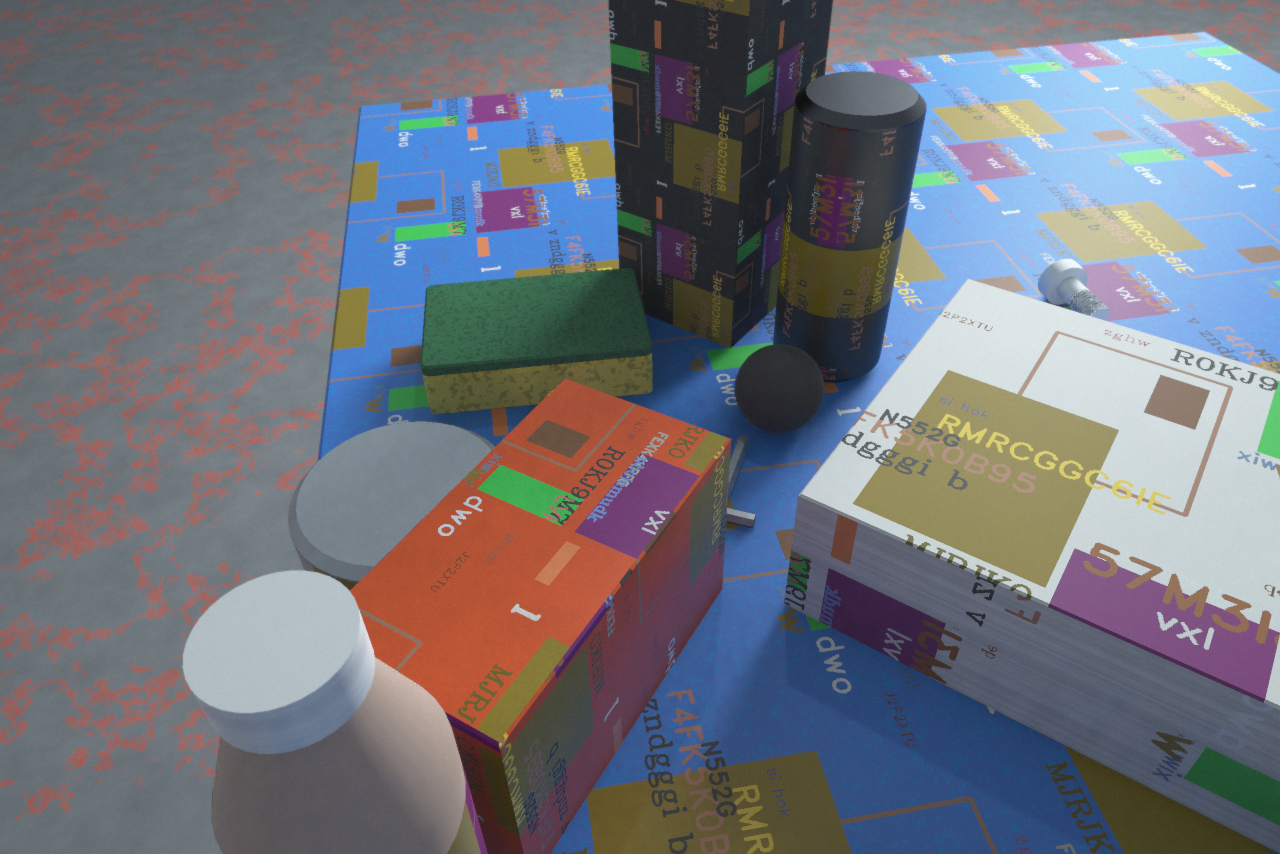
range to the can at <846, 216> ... 0.394 metres
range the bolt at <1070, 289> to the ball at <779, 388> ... 0.189 metres
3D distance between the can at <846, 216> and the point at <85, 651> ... 1.165 metres
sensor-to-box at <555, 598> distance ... 0.263 metres
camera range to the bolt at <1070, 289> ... 0.486 metres
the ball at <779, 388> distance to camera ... 0.404 metres
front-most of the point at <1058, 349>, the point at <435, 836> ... the point at <435, 836>
